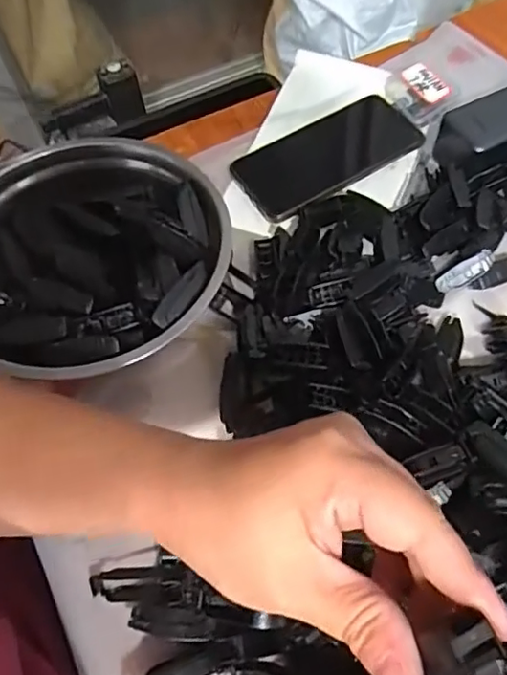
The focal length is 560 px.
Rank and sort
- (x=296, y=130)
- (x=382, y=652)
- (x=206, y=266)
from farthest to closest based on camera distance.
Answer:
(x=296, y=130), (x=206, y=266), (x=382, y=652)

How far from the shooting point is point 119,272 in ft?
1.294

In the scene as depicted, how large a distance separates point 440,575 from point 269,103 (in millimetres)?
461

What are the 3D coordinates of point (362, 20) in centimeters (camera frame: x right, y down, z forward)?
(20.6, -60.2, 101.0)

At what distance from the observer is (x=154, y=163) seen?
45.5 centimetres

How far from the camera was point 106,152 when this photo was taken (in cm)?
45.4

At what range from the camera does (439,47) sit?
1.808ft

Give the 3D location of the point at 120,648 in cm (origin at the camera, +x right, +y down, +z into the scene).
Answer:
(-7.4, 17.5, 34.4)

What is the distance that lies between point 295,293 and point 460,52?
14.10 inches

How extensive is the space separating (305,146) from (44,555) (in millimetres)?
379

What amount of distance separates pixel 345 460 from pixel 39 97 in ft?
4.493

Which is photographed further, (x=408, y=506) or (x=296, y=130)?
(x=296, y=130)

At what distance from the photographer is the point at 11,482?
258 mm

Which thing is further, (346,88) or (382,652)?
(346,88)

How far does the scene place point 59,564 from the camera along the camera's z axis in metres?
0.361

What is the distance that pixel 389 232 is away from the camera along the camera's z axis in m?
0.435

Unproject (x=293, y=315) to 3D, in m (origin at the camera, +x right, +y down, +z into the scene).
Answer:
(0.030, -0.017, 0.403)

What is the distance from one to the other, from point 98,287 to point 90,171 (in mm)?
115

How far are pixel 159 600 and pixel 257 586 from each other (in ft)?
0.572

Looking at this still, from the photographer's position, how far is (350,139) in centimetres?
51.9

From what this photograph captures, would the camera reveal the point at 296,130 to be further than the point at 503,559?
Yes

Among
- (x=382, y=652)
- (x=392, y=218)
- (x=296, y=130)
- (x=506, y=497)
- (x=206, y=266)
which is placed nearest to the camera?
(x=382, y=652)

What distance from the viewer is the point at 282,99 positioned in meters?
0.525
